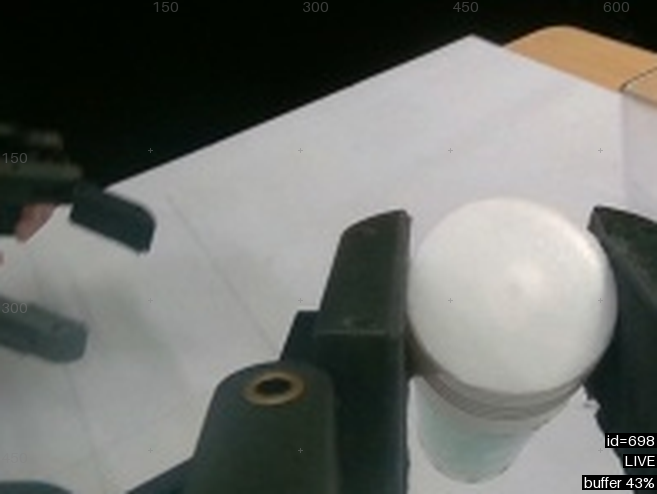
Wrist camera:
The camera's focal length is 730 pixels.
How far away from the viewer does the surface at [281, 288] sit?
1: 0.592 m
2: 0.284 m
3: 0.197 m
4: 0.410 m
4
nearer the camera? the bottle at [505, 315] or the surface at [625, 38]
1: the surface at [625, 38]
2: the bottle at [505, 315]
2
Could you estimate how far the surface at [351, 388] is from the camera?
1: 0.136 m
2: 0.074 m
2
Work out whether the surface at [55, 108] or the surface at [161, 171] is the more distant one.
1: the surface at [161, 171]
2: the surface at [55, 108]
2
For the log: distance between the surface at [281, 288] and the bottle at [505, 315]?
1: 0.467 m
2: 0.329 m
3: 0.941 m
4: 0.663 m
2
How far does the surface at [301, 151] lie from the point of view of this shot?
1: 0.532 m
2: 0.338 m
1
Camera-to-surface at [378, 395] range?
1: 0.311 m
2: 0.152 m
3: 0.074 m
3
